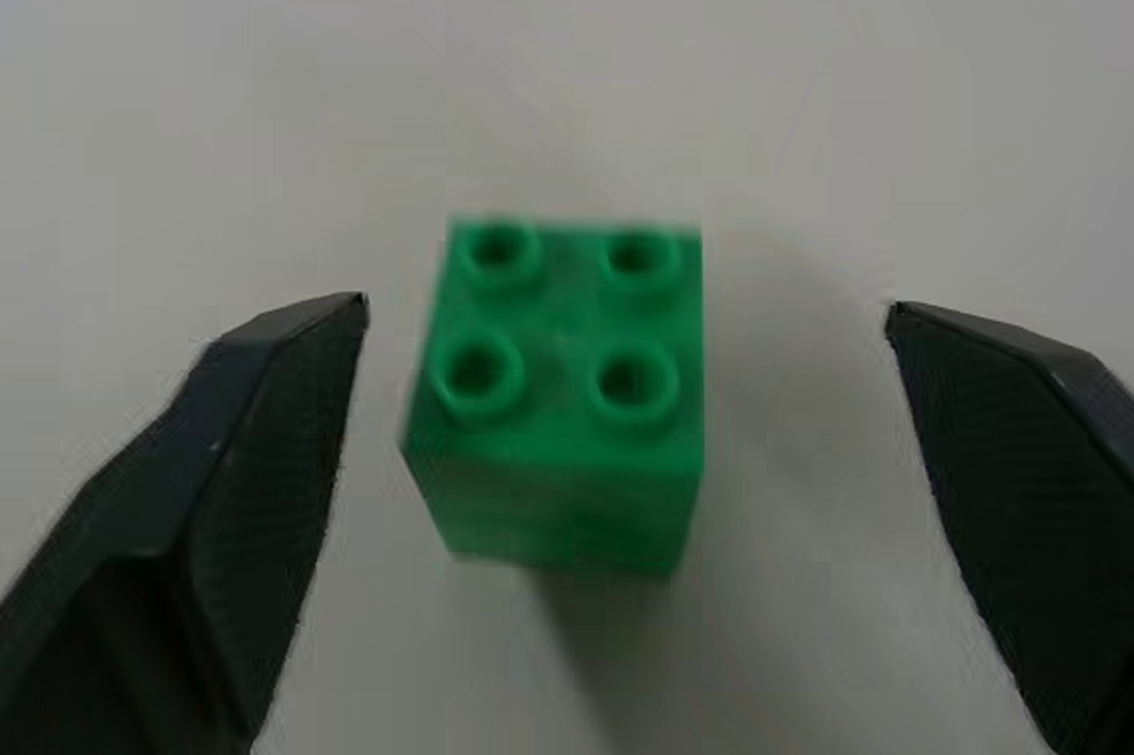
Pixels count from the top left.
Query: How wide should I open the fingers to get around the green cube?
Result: approximately 3.3 cm
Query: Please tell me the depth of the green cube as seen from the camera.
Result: approximately 9.2 cm
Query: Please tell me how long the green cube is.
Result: approximately 4.7 cm
